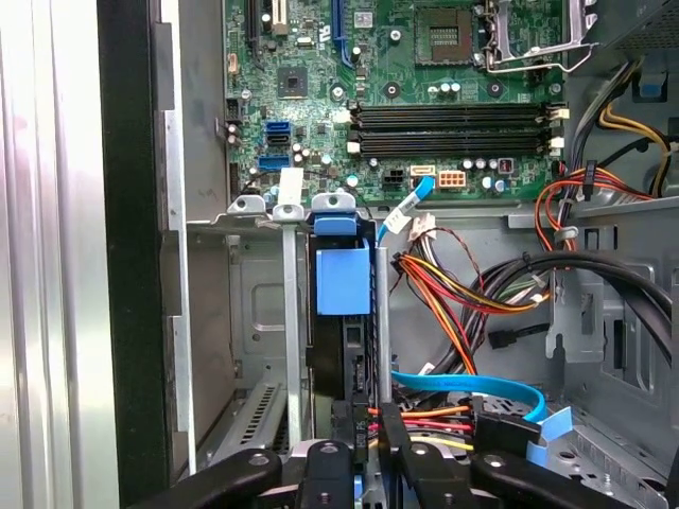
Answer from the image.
### Given the surface at x=469, y=276 and the surface at x=109, y=28, return the one farther from the camera.
the surface at x=469, y=276

### Compute the depth of the disk at x=343, y=317 in camera coordinates. I need it in cm.
17.2 cm

### Give the depth of the surface at x=375, y=67 relative to the camera. I need it in cm.
30.5 cm

### What's the camera's distance to the surface at x=102, y=436 (cm)?
33.1 cm

### How much distance separates the camera from the surface at x=76, y=157 (cm)?
32.2 cm

### What is the Euclidean distance between the surface at x=109, y=28 and the disk at x=343, y=317 (cm)?
13.7 cm

